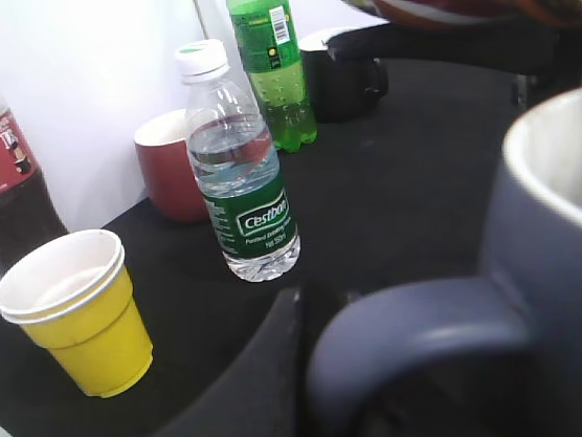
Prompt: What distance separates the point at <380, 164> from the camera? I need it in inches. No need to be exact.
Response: 19

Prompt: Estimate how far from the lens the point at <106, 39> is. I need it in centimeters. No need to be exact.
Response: 48

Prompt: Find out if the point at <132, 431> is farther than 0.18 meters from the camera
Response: yes

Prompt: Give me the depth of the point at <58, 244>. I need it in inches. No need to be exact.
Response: 13

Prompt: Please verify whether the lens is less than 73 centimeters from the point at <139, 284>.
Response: yes

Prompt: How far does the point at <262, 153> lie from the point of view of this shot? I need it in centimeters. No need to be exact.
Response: 33

